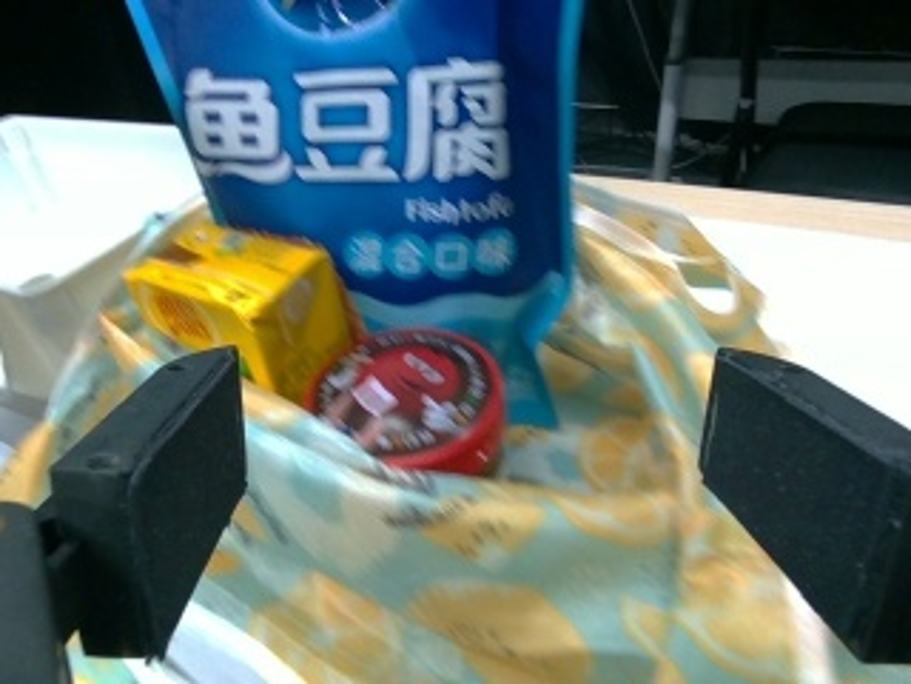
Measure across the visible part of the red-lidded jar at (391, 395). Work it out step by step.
Physical span ≈ 6.3 cm
Edge pixels: (315, 386), (502, 408)
Span in pixels = √((502 − 315)² + (408 − 386)²) = 188 px
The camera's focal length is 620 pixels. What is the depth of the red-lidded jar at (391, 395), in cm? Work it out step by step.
Depth = focal length × physical span ÷ span in pixels = 620 × 6.3 ÷ 188 = 20.8 cm
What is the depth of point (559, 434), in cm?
27.4
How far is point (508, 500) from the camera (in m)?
0.158
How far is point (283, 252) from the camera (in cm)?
21.3
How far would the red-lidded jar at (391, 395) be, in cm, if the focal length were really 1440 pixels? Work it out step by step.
Depth = focal length × physical span ÷ span in pixels = 1440 × 6.3 ÷ 188 = 48.3 cm
